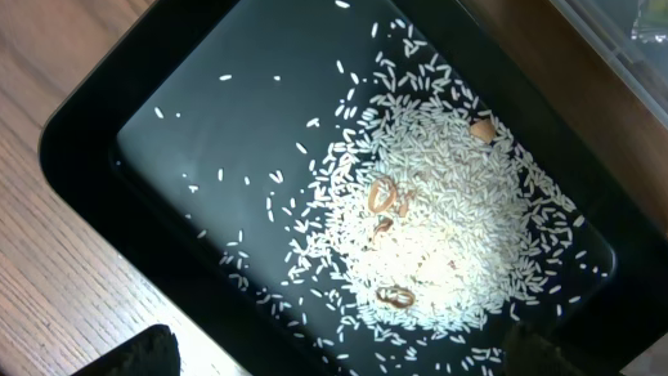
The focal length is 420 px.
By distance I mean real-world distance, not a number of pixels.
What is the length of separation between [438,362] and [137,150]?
206 millimetres

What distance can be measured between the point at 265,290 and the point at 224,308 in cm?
2.5

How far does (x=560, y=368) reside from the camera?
7.1cm

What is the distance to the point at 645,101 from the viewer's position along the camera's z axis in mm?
214

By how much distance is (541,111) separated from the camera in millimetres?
191

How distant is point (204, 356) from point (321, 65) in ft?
0.585

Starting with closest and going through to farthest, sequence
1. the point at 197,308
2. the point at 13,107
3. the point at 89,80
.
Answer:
the point at 89,80, the point at 197,308, the point at 13,107

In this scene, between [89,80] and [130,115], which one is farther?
[130,115]

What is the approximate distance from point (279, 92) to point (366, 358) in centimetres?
15.7

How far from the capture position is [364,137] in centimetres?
22.2

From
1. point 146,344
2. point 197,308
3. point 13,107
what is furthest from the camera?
point 13,107

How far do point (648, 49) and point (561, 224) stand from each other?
97 mm

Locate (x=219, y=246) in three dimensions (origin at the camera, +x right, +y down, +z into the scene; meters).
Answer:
(-0.064, 0.033, 0.232)

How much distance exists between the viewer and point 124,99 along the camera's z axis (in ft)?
0.685

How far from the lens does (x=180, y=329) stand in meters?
0.241

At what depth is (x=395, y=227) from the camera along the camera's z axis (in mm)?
226

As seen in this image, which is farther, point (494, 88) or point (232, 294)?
point (232, 294)

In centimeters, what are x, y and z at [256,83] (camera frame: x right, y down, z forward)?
(-4.0, -5.5, 21.9)

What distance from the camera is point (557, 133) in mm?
195

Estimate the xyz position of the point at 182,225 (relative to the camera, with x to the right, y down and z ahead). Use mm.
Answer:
(-84, 21, 231)

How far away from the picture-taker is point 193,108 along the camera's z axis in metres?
0.222

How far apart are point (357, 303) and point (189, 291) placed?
9.0 cm
